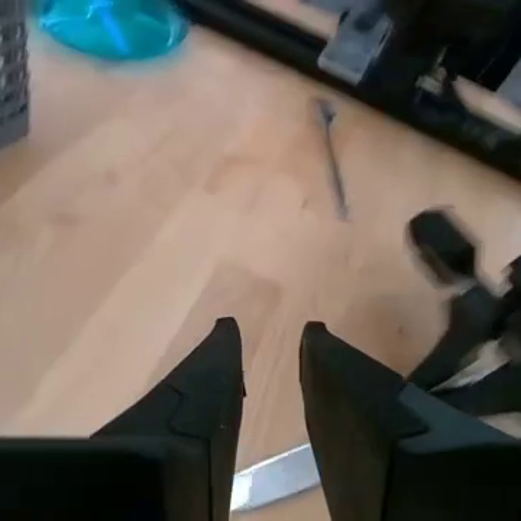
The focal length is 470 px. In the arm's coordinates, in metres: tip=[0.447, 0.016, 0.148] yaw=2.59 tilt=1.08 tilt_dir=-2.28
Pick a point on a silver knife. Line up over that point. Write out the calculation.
Silver knife: at (281, 476)
Spot straight below the gripper: (165, 508)
Error right in the picture ≈ 0.058 m
Error up in the picture ≈ 0.018 m
Picture right, in the arm's axes = (cos(yaw), sin(yaw)) = (cos(2.59), sin(2.59)) = (-0.852, 0.524)
Picture up, in the arm's axes = (-sin(yaw), cos(yaw)) = (-0.524, -0.852)
Move = error right × picture right + error up × picture up = 0.058 × (-0.852, 0.524) + 0.018 × (-0.524, -0.852) = (-0.059, 0.015) m
Goal = tip + move = (0.447, 0.016) + (-0.059, 0.015) = (0.388, 0.031) m
Length of the move = √((-0.059)² + 0.015²) = 0.061 m
Already lined up (within 0.02 m)? 0.061 ≥ 0.02, so no
